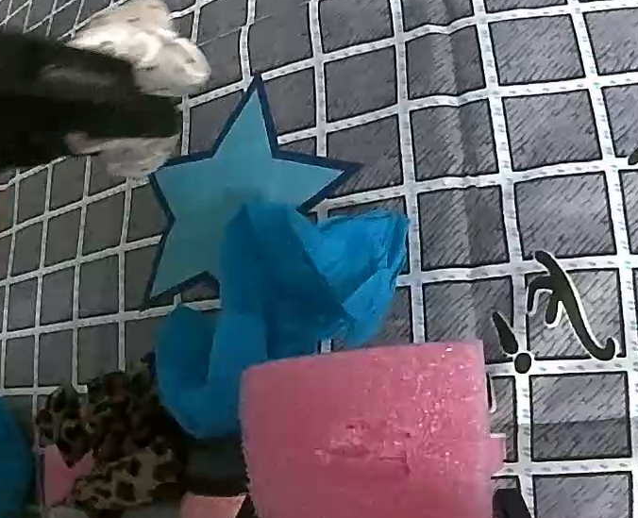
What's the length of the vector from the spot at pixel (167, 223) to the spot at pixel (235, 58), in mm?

Estimated: 98mm.

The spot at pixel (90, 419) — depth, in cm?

The camera is 24.0cm from the spot at pixel (90, 419).

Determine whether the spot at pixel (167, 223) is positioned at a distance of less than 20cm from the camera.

No.

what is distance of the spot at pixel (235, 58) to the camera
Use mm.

Its depth is about 311mm.

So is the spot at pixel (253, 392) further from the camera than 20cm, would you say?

No.

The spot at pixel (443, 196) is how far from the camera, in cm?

About 23.6cm from the camera.

